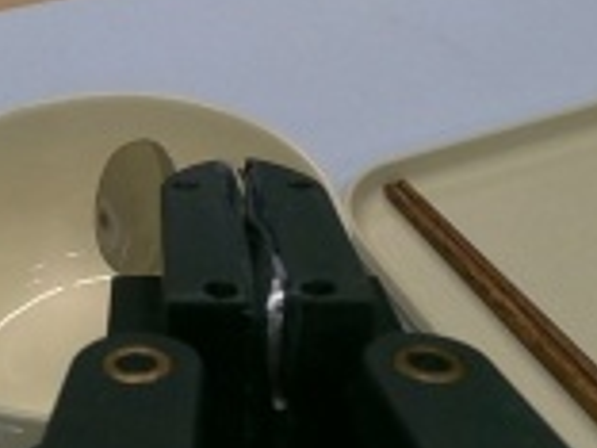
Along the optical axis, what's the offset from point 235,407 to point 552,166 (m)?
roughly 0.264 meters

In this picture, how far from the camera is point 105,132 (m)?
roughly 0.248 meters

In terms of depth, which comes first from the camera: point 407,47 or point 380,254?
point 380,254

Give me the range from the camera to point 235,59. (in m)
roughly 0.398 meters

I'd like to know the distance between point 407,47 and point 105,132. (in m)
roughly 0.209 meters

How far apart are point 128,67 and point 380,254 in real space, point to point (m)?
roughly 0.171 meters

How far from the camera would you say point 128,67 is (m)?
roughly 0.387 meters

